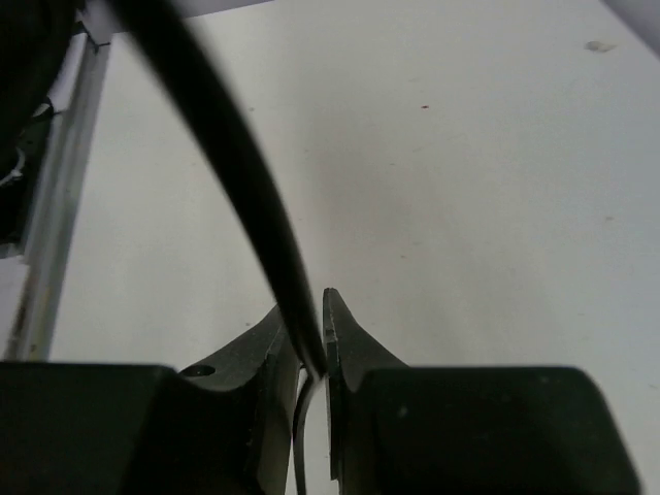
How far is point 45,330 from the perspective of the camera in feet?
1.242

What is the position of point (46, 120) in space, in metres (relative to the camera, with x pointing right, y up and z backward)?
(-0.378, 0.178, -0.533)

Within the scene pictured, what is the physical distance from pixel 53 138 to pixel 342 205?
15.76 inches

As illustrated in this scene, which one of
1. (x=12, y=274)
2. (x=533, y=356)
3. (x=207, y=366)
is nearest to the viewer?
(x=207, y=366)

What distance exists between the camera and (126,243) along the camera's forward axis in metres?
0.418

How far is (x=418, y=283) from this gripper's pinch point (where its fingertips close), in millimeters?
228

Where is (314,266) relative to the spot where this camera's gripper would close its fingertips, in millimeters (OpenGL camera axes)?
(-9, 4, -231)

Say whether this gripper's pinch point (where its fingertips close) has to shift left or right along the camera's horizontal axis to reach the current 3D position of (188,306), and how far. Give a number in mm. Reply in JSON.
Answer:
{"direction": "left", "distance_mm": 125}

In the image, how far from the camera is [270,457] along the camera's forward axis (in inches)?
2.95

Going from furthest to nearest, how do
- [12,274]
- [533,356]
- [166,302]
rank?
1. [12,274]
2. [166,302]
3. [533,356]

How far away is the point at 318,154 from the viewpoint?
45.4 cm

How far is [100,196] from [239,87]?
8.81 inches

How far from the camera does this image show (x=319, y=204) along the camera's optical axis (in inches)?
16.42

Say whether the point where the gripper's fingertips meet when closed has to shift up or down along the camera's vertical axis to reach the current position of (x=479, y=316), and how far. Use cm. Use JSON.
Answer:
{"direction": "down", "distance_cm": 3.6}

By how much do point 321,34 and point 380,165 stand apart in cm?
26.8

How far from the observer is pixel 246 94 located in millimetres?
523

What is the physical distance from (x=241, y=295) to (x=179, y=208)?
133mm

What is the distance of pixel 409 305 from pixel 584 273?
154 millimetres

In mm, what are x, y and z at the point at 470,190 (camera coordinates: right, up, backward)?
(141, 64, -406)

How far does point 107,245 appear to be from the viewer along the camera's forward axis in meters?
0.419

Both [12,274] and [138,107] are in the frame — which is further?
[138,107]

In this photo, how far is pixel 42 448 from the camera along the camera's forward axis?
0.030 m

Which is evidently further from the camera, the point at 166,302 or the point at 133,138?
the point at 133,138

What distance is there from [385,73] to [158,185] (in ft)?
1.021

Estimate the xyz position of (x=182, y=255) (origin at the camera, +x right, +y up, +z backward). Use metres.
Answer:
(-0.148, -0.002, -0.403)

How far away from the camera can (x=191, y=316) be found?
0.367 metres
